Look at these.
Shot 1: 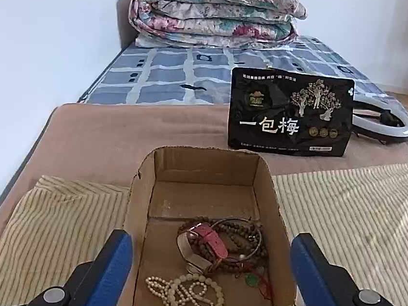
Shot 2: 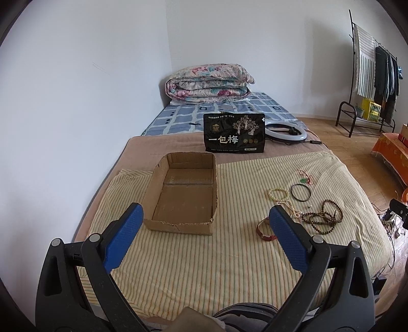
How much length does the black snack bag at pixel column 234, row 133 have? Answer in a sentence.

Along its longest axis, the black snack bag at pixel column 234, row 133 measures 23.5cm.

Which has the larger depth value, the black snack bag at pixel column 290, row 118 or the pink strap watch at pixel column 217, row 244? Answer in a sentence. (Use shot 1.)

Comparing the pink strap watch at pixel column 217, row 244 and the black snack bag at pixel column 290, row 118, the more distant object is the black snack bag.

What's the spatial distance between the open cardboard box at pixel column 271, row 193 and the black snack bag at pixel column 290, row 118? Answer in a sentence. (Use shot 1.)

Measured in 3D, the distance from the open cardboard box at pixel column 271, row 193 to the black snack bag at pixel column 290, row 118 is 20.5cm.

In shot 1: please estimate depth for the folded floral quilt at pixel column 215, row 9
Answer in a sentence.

The distance from the camera to the folded floral quilt at pixel column 215, row 9 is 111.6cm.

